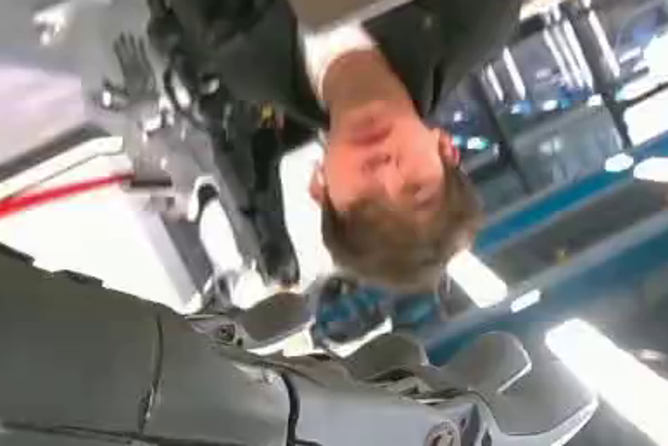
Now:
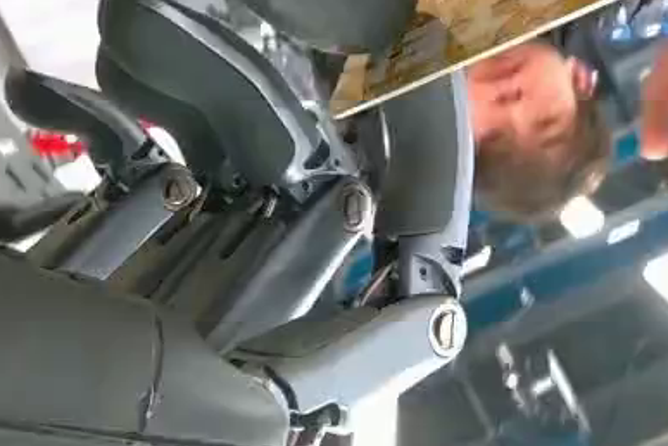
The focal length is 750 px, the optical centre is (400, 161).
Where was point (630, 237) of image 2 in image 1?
[532, 305]
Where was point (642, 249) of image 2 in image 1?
[544, 317]
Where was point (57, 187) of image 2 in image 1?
out of view
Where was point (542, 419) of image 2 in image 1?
out of view
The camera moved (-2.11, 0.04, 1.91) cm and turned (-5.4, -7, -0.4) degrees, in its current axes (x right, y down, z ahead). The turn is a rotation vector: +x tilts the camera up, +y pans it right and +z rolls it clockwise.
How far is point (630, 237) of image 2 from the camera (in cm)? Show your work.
Same point in image 1: (532, 305)
Lens distortion: small
Corrected for the turn = (532, 305) rotated by (5.4, 7, 0.4) degrees = (626, 237)
Shift in x = 626 - 630 = -4 px, too small to triangulate
Depth ≈ 422.2 cm
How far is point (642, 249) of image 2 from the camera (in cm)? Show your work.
Same point in image 1: (544, 317)
Lens distortion: small
Corrected for the turn = (544, 317) rotated by (5.4, 7, 0.4) degrees = (638, 249)
Shift in x = 638 - 642 = -4 px, too small to triangulate
Depth ≈ 428.0 cm
